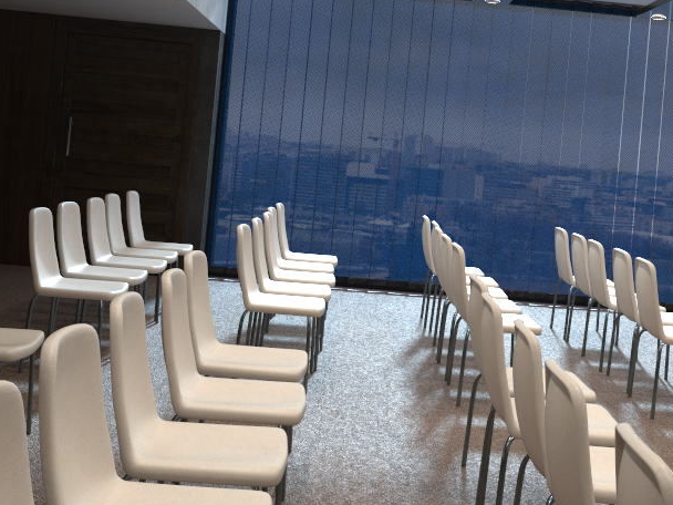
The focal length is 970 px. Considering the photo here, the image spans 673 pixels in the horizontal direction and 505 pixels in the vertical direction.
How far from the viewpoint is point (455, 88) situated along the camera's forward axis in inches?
383

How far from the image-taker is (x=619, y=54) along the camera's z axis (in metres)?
9.66

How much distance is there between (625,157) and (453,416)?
5286mm

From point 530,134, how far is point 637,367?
132 inches

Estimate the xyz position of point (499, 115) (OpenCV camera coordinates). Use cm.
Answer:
(167, -140, 976)

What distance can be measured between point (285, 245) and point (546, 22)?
366cm

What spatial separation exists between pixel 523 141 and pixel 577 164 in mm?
624

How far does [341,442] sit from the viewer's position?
4.79 m

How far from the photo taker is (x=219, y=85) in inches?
387

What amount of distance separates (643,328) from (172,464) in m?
3.98

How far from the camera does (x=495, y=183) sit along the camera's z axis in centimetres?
984

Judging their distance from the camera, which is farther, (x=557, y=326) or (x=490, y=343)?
(x=557, y=326)

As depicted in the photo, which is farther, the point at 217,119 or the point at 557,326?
the point at 217,119

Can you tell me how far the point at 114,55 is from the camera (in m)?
9.60

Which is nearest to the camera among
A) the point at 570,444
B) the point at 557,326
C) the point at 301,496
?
the point at 570,444

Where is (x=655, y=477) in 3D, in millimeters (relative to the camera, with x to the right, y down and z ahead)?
(558, 391, 1711)

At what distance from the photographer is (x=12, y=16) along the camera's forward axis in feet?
31.2

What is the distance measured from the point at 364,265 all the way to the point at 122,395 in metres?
7.17

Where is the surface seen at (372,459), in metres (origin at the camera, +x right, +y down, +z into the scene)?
(0.17, 0.93, 4.57)

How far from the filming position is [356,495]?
161 inches

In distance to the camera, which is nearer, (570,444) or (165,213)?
(570,444)

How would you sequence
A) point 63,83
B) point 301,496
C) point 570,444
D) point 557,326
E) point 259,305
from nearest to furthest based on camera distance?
point 570,444, point 301,496, point 259,305, point 557,326, point 63,83

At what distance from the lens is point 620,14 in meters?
9.61
